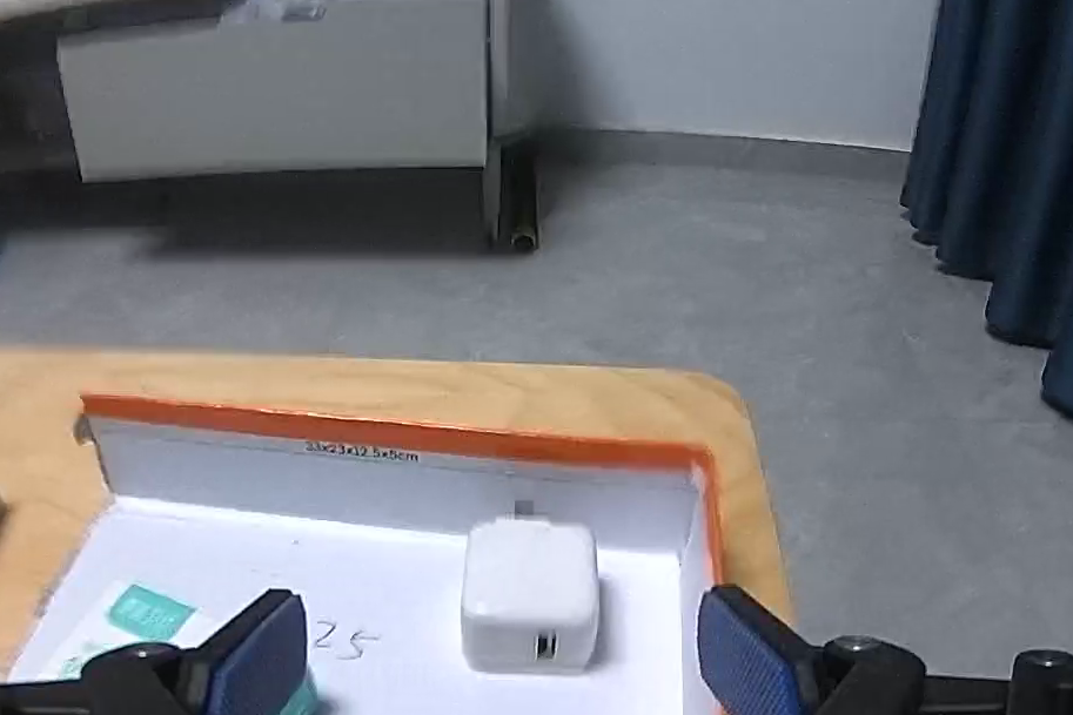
[request] Give me the range from the camera to the orange-rimmed box seen at <232, 503>.
[reply] roughly 31.3 cm
[request] What's the white plug seen at <531, 577>'s width?
[reply] roughly 4.0 cm
[request] Along the viewing direction, how far away is the white plug seen at <531, 577>?
[reply] roughly 25.7 cm
